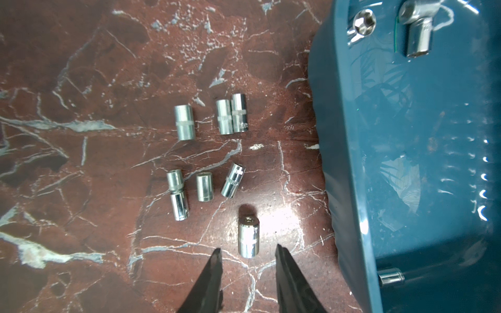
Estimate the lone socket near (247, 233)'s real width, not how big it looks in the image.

17 mm.

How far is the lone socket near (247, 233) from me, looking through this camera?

135 mm.

